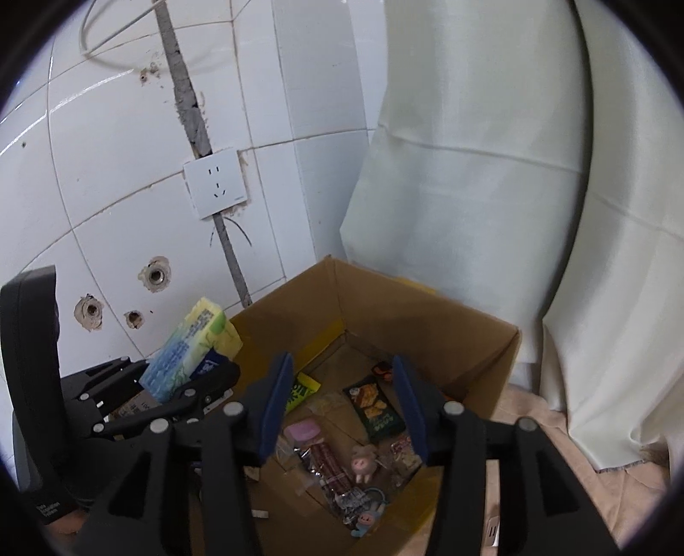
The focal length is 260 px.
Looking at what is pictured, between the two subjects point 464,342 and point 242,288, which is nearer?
point 464,342

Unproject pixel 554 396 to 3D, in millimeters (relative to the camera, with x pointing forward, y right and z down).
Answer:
(235, 272, 136)

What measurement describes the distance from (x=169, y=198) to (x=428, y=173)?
0.342m

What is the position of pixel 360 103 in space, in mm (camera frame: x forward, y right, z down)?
(305, 24, -268)

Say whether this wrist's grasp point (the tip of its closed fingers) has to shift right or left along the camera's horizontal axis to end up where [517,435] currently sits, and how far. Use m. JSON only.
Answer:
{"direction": "right", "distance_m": 0.053}

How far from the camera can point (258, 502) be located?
0.226 m

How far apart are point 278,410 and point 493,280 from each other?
22.0cm

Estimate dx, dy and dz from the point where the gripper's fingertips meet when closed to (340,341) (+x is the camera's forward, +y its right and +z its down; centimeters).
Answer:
(27.5, -0.6, 4.3)

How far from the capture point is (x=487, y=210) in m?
0.177

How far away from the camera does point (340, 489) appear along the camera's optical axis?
0.750ft

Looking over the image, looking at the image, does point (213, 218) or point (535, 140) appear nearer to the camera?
point (535, 140)

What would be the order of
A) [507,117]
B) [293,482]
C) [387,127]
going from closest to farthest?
[507,117]
[387,127]
[293,482]

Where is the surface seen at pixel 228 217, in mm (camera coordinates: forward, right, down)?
(378, -185, -117)

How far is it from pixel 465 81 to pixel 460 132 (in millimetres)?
40

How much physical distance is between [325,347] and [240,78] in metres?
0.442

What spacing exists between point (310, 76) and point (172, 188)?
0.797 feet

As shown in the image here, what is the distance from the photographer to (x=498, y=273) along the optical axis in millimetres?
212

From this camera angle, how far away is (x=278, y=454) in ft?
0.919

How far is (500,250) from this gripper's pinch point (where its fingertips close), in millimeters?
167

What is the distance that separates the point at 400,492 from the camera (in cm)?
21.5

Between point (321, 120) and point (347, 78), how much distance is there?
8.4 cm

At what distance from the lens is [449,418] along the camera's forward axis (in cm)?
7.1

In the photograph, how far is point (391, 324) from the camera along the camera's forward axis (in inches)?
12.58

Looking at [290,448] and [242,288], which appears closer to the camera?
[290,448]

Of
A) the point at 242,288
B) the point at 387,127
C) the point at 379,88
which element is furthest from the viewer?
the point at 242,288

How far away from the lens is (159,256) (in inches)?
12.65

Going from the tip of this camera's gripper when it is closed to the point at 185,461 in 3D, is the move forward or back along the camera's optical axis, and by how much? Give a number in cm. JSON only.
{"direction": "back", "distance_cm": 6.7}
